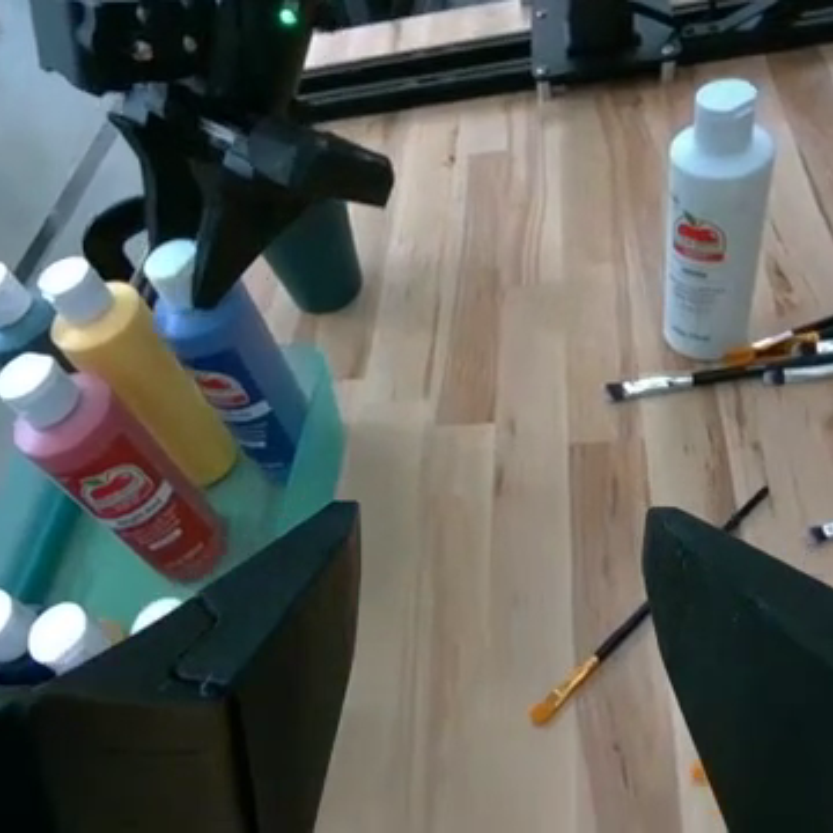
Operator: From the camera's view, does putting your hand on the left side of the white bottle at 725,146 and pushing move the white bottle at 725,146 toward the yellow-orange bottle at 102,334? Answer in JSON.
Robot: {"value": "no"}
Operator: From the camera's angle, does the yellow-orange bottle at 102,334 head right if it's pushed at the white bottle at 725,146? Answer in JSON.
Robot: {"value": "yes"}
